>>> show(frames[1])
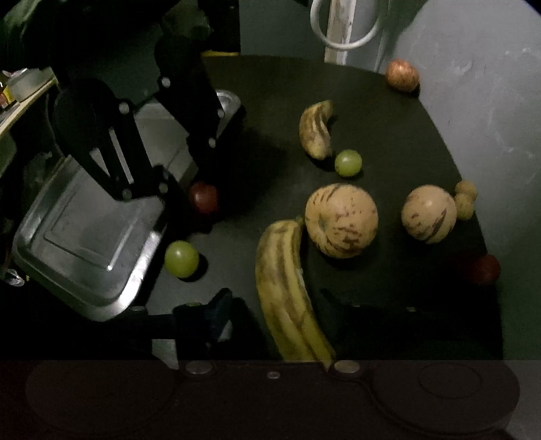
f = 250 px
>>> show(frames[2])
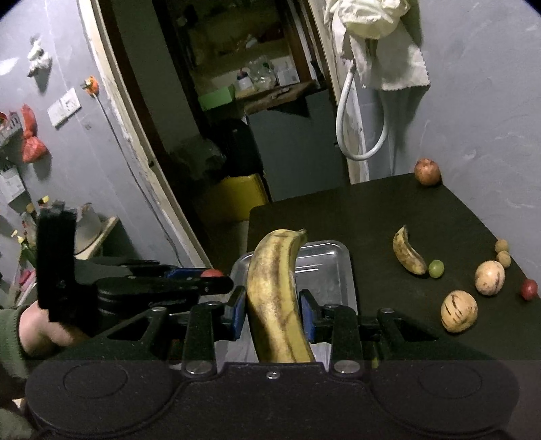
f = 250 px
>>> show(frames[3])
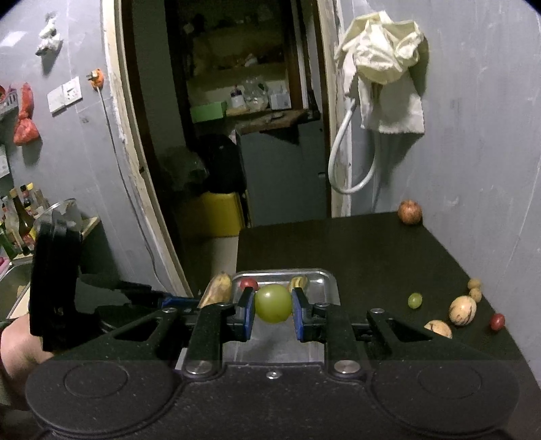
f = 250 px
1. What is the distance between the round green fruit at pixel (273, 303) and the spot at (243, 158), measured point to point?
About 111.1 centimeters.
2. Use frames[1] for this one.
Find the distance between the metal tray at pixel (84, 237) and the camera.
About 19.5 centimeters.
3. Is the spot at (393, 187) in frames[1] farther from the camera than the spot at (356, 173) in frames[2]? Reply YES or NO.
NO.
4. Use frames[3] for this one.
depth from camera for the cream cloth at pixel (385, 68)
About 41.5 centimeters.
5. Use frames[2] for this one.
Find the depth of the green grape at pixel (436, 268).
About 31.8 centimeters.
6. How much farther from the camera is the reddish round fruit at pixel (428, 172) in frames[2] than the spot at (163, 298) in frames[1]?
30.8 centimeters.
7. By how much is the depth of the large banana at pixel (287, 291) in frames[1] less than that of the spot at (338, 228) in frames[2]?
33.8 centimeters.
